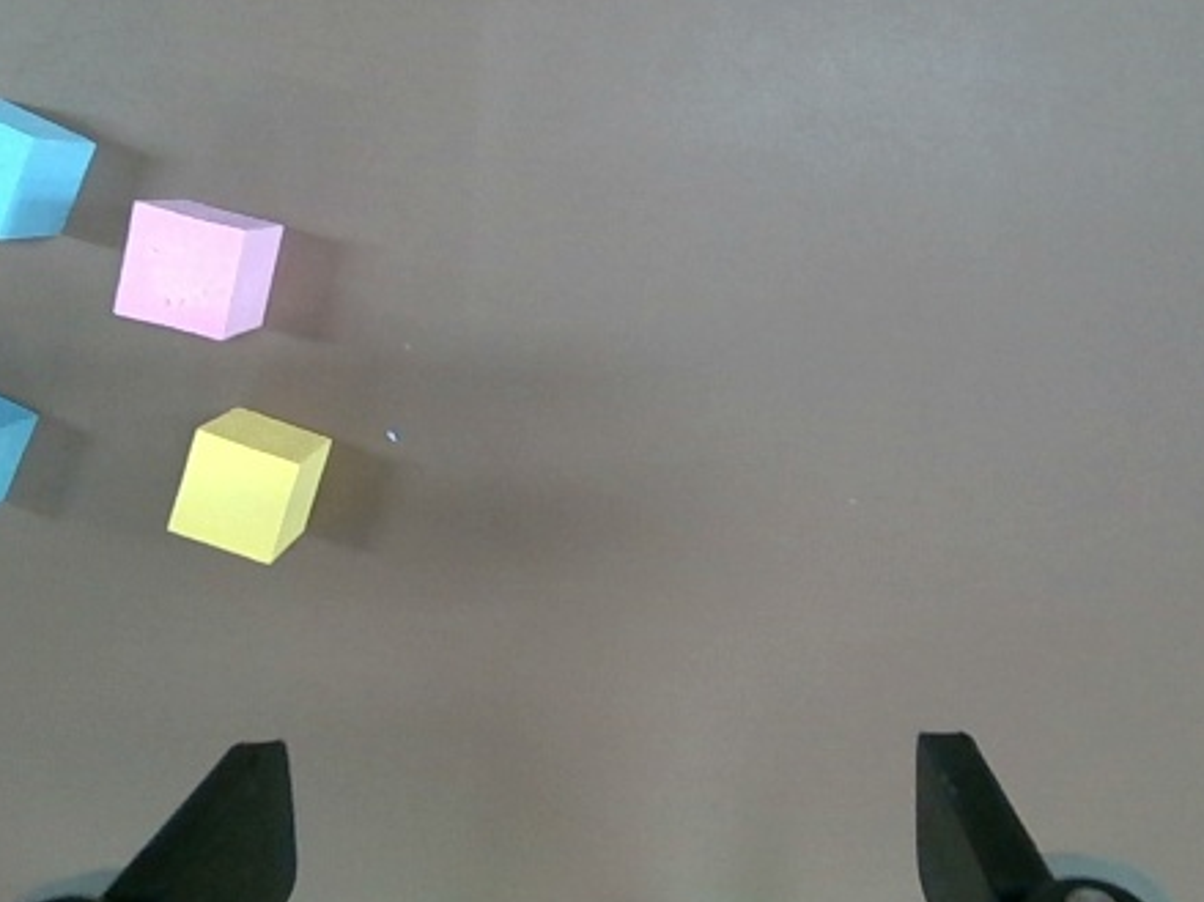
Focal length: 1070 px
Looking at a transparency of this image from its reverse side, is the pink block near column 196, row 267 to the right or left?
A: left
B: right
B
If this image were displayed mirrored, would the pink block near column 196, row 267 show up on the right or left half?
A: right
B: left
A
